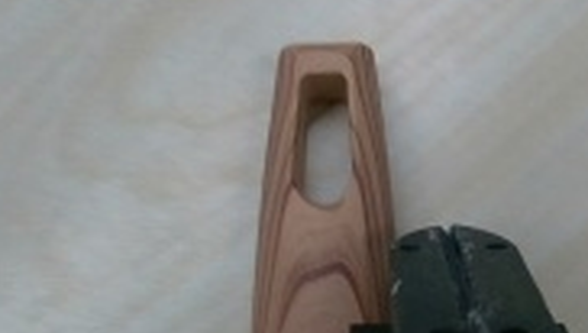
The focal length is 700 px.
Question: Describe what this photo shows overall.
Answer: A wooden handle with an elongated hole near its end lies on a pale, blurry surface with faint streaks. A dark, scuffed gripper finger comes in from the bottom edge, to the right of the handle.

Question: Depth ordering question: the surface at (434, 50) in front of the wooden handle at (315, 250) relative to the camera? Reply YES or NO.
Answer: NO

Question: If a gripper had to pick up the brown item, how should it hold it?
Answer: Grip it across its two long sides.

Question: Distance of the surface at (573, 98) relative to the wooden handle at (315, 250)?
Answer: 5.8 centimeters

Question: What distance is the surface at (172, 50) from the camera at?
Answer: 13.4 centimeters

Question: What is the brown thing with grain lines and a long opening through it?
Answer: It is a wooden handle.

